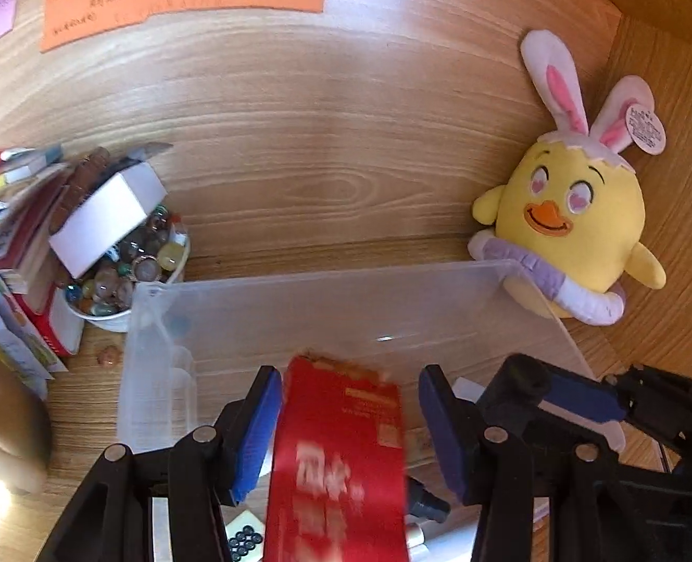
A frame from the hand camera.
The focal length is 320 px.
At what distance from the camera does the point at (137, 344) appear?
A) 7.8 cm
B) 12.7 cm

B

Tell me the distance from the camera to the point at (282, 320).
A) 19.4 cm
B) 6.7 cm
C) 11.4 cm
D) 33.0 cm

A

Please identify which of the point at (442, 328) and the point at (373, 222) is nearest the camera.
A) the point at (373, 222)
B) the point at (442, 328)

B

